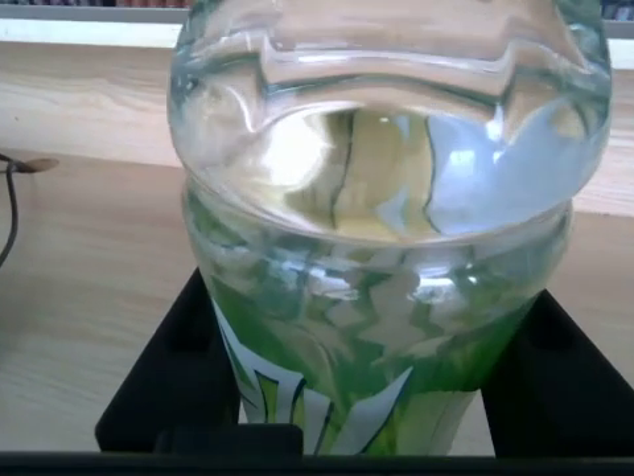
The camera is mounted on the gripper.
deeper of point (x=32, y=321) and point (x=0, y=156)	point (x=0, y=156)
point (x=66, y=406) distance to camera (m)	0.247
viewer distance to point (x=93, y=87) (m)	0.469
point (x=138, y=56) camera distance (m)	0.433
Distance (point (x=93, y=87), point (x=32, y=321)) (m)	0.275
